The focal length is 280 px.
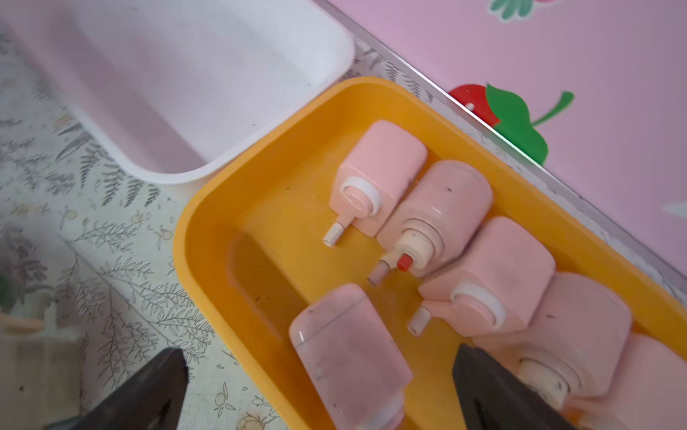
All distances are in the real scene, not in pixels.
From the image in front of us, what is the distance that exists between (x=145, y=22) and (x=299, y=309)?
0.393m

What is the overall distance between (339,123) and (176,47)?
23.4cm

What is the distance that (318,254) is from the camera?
0.269 metres

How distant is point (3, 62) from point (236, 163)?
34.2cm

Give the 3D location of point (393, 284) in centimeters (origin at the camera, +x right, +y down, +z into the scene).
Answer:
(4.4, 5.9, 27.2)

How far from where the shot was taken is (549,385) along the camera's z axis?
0.192 m

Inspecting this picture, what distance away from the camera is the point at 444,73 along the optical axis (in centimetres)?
40.6

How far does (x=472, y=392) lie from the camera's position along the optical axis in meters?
0.094

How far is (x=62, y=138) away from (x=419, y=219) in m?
0.359

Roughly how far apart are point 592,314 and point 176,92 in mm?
415

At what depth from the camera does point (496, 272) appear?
0.664 ft

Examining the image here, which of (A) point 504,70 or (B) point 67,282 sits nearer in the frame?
(B) point 67,282

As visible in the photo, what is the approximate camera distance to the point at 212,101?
1.029ft

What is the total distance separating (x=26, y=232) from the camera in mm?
229

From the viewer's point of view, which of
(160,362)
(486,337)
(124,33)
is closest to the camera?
(160,362)

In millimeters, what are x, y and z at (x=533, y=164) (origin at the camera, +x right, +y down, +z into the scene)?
(230, -59, 370)

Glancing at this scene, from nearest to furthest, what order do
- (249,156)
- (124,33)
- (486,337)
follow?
(249,156), (486,337), (124,33)

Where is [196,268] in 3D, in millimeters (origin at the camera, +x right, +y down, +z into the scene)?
(-104, 35, 193)

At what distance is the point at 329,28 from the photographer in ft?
0.998

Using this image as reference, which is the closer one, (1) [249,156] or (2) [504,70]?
(1) [249,156]

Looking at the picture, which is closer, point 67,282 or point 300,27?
point 67,282

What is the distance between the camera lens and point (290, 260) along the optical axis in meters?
0.262

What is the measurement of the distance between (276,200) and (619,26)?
35.1cm
